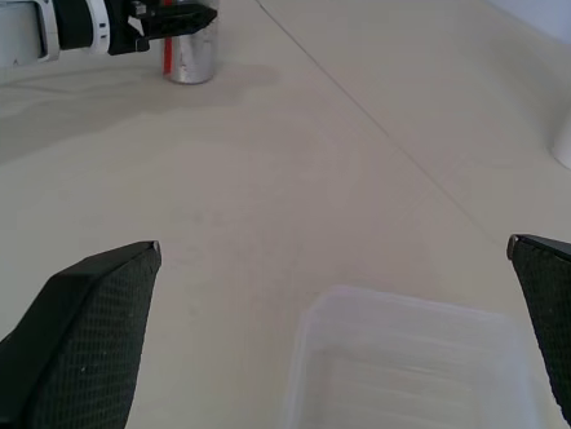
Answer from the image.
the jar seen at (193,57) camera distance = 47cm
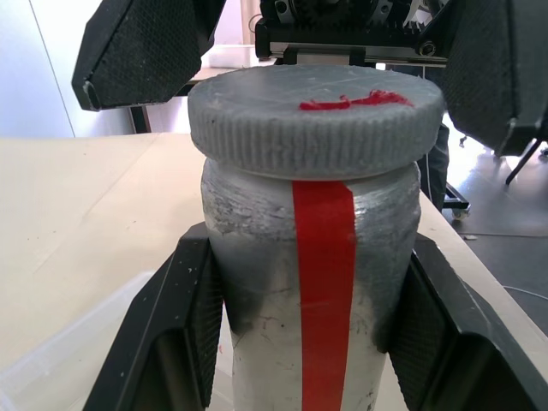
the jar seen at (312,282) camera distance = 6cm
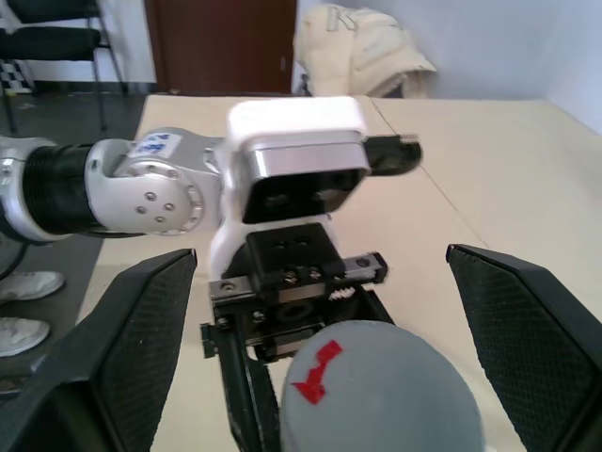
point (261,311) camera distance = 14cm
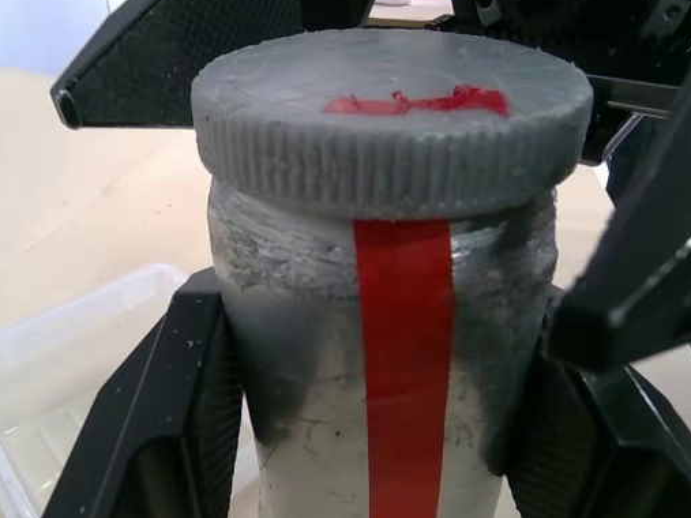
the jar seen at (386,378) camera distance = 6cm
